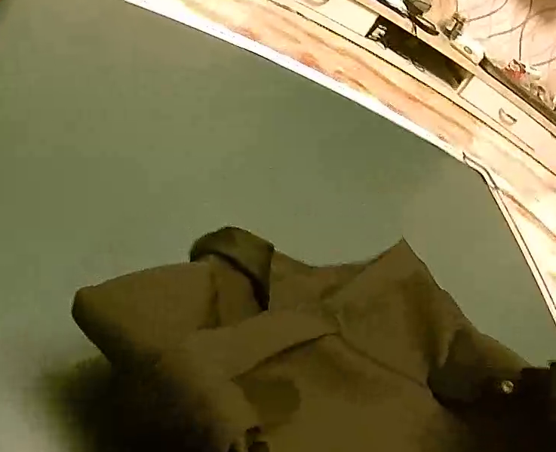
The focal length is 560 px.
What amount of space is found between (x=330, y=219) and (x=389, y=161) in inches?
6.11

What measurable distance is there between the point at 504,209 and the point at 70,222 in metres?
0.47

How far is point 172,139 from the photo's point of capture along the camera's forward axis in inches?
12.76

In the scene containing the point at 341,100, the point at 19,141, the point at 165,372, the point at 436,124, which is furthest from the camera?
the point at 436,124

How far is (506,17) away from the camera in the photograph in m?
2.43

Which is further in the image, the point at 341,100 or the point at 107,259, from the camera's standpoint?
the point at 341,100

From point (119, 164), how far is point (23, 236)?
0.08 metres

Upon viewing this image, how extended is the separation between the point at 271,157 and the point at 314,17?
1902 millimetres

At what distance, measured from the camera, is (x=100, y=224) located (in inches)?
9.39

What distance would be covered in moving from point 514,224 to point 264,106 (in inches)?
11.73

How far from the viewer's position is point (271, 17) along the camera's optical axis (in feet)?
2.27

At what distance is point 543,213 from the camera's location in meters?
0.66

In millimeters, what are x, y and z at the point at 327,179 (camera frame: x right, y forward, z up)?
(35, 387, 33)

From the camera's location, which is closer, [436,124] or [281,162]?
[281,162]

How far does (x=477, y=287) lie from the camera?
38.7 cm

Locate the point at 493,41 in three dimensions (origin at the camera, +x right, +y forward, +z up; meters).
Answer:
(1.054, 2.497, 0.926)

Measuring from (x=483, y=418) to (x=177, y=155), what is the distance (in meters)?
0.21

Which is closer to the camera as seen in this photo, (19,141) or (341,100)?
(19,141)

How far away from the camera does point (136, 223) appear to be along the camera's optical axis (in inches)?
9.88

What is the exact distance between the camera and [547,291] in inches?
18.63

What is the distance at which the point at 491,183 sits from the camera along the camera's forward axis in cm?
60.6

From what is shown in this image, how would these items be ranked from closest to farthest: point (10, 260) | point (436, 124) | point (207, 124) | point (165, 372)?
1. point (165, 372)
2. point (10, 260)
3. point (207, 124)
4. point (436, 124)

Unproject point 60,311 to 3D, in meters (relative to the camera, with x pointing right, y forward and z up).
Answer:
(-0.080, 0.193, -0.030)
